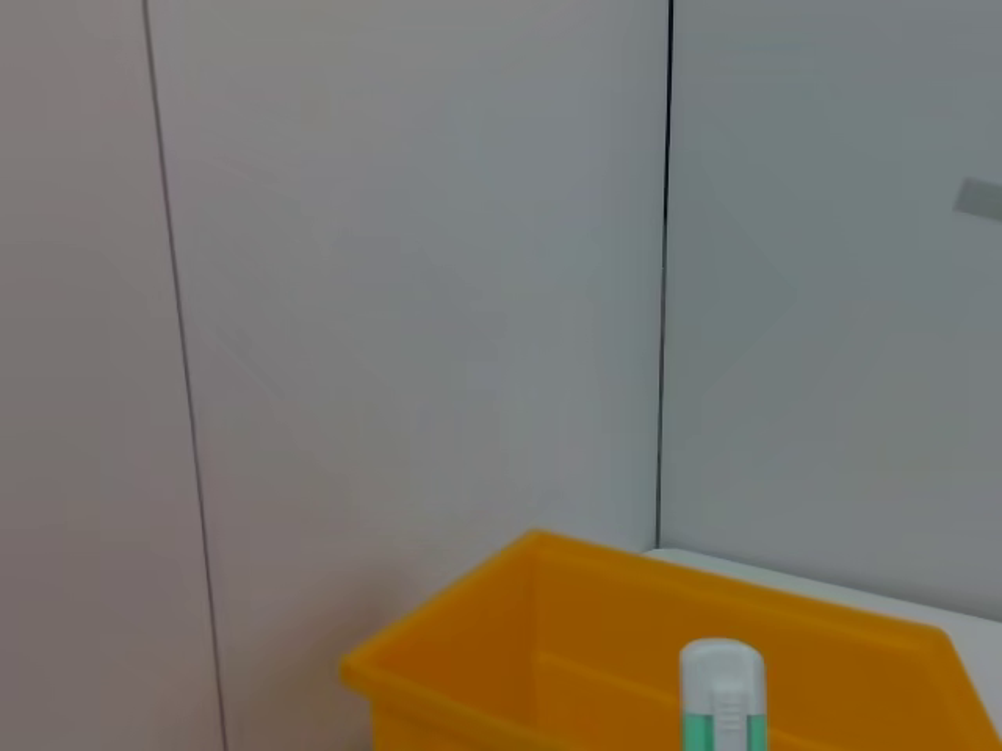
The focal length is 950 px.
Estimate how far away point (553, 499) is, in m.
0.593
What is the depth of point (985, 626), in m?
0.595
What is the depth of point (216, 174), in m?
0.364
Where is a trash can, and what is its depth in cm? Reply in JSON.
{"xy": [627, 659], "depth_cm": 43.0}
